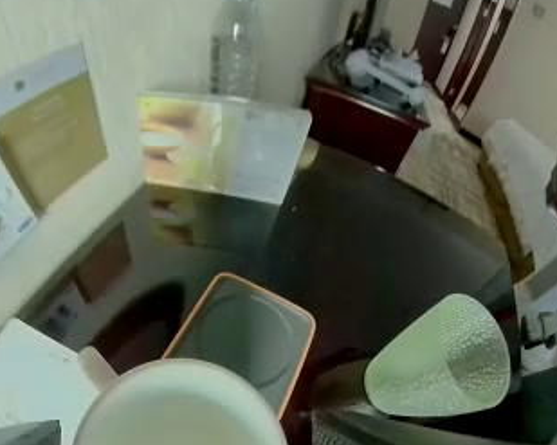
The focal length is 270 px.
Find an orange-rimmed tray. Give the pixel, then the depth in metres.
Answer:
(249, 325), 0.208 metres

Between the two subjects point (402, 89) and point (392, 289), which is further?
point (402, 89)

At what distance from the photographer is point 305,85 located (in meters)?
1.083

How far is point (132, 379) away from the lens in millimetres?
88

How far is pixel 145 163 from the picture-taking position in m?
0.299

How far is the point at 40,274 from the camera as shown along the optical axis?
7.55 inches

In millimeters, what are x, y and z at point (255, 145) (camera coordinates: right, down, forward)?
(-22, -81, 291)

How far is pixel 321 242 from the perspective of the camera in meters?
0.325

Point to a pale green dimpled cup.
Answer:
(438,355)

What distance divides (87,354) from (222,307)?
119 mm

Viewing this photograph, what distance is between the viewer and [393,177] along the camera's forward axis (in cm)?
47.8

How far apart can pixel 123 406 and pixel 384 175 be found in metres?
0.483

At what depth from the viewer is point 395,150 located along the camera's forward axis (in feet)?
3.745

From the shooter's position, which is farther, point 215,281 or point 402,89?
point 402,89

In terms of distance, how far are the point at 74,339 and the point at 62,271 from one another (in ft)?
0.263

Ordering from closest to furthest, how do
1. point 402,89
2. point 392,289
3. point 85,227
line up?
point 85,227 → point 392,289 → point 402,89

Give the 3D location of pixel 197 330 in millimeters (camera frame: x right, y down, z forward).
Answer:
(-59, 82, 190)

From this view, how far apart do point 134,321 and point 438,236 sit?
41.7 centimetres

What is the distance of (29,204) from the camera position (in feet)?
0.555
